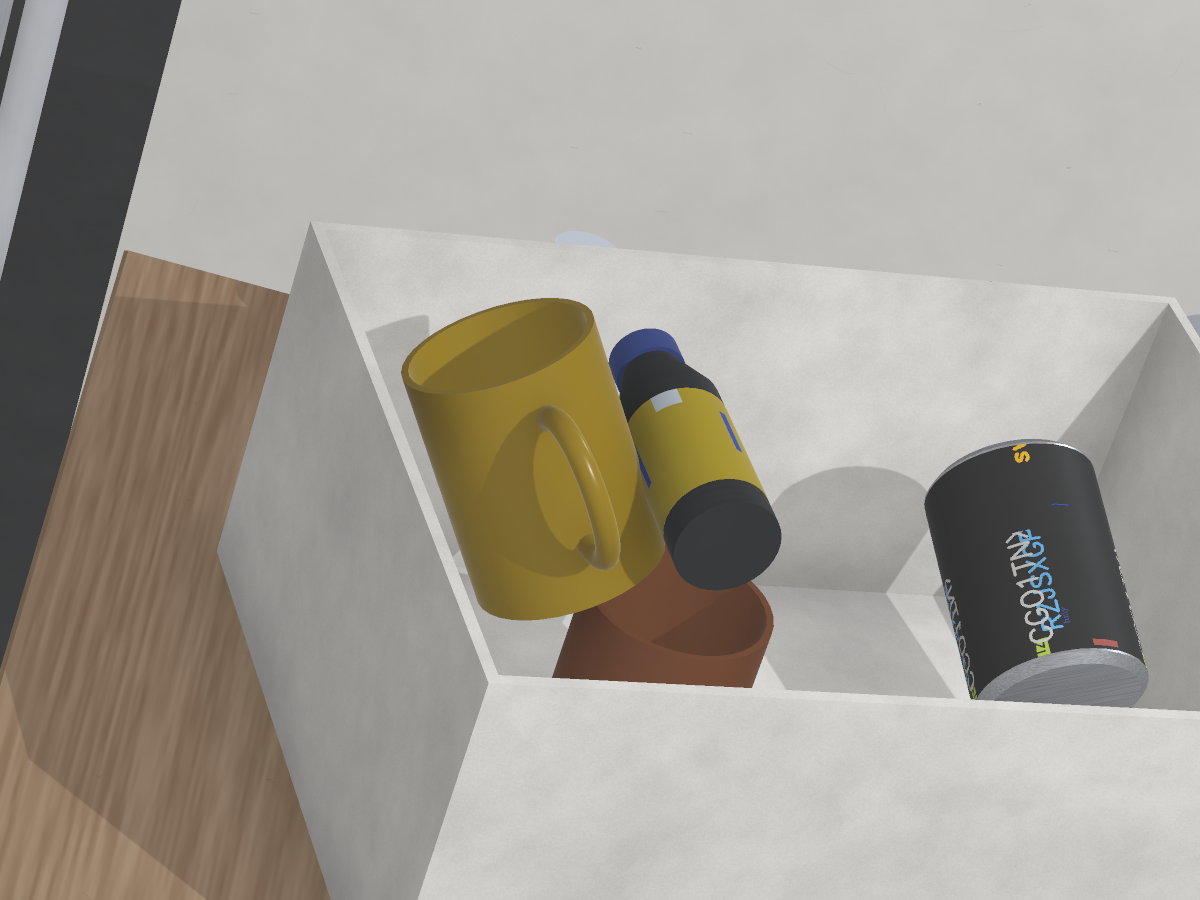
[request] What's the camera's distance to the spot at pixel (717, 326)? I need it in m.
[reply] 2.01
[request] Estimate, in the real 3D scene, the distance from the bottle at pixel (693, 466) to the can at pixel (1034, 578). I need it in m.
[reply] 0.17
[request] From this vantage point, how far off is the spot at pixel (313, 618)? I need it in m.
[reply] 1.89
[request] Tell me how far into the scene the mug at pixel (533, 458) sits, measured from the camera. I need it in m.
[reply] 1.86
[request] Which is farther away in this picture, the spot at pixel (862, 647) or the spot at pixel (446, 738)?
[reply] spot at pixel (862, 647)
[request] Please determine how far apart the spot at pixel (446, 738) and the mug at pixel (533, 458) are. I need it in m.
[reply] 0.16
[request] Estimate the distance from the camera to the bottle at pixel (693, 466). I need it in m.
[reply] 1.88
